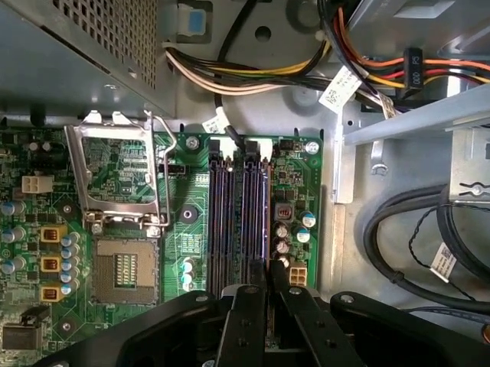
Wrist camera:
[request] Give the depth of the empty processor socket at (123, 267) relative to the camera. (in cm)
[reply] Around 18.8 cm.
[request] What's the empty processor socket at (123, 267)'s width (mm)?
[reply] Close to 39 mm.
